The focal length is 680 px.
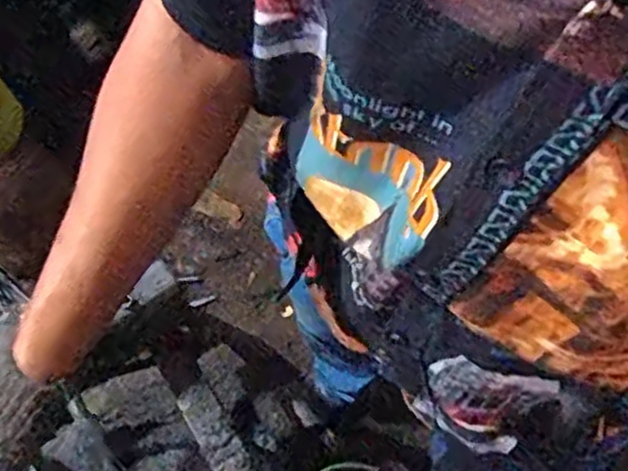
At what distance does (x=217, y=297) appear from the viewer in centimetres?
77.2

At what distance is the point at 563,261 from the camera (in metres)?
0.282

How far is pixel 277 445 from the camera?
72.1cm

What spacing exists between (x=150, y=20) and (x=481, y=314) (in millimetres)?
228

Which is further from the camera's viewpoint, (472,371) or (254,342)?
(254,342)

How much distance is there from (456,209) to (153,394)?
20.93 inches

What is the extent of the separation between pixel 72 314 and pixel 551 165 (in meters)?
0.268

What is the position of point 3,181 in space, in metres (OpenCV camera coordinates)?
(-0.580, -0.100, 1.206)

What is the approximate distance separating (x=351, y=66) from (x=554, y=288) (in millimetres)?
124

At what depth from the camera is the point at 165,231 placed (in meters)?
0.410

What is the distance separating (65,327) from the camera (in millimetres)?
382

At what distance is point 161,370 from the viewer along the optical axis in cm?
73.9

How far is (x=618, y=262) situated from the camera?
0.259 meters

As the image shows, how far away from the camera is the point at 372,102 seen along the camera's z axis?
0.286m

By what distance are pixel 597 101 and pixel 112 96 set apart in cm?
25.8

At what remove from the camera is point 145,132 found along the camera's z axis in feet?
1.210

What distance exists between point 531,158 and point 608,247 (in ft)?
0.143

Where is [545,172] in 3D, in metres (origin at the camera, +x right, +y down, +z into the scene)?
(0.080, -0.023, 0.250)

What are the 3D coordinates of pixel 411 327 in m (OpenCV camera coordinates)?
(0.056, 0.053, 0.427)
